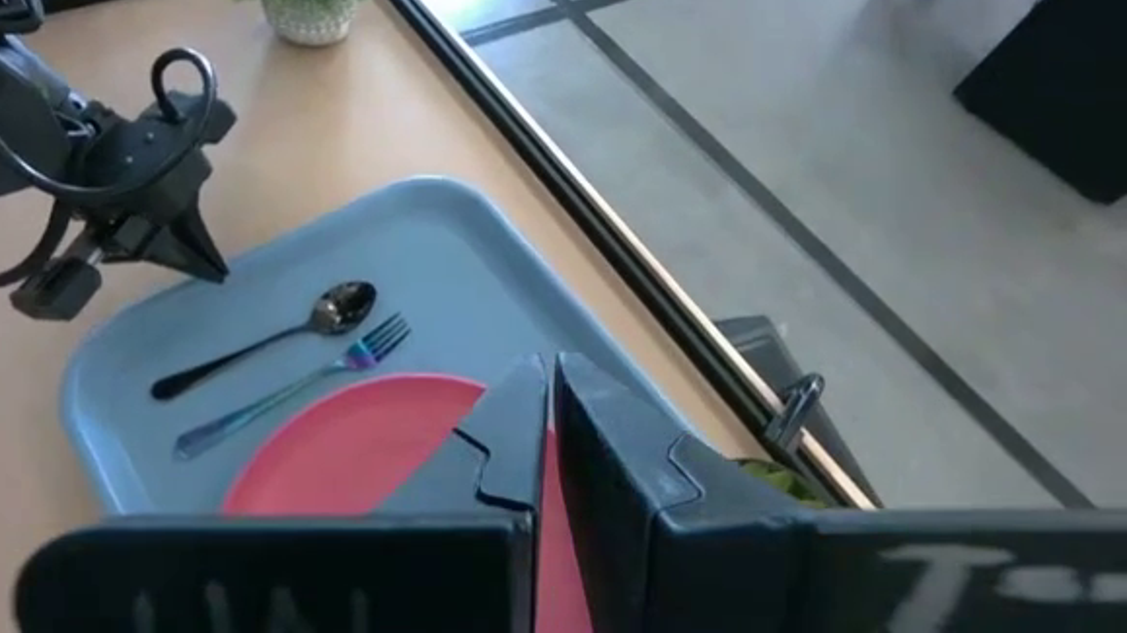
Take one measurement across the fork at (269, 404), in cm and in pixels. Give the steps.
Physical span ~ 18.6 cm
Endpoints: (178, 456), (407, 327)
Span in pixels = sqrt((407 - 178)**2 + (456 - 327)**2) = 263 px
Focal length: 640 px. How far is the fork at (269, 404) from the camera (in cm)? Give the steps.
Depth = focal length * physical span / span in pixels = 640 * 18.6 / 263 = 45.3 cm
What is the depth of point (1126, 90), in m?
2.10
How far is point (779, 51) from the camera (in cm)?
245.4
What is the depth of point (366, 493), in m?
0.42
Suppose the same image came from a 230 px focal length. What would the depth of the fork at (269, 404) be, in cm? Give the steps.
Depth = focal length * physical span / span in pixels = 230 * 18.6 / 263 = 16.3 cm
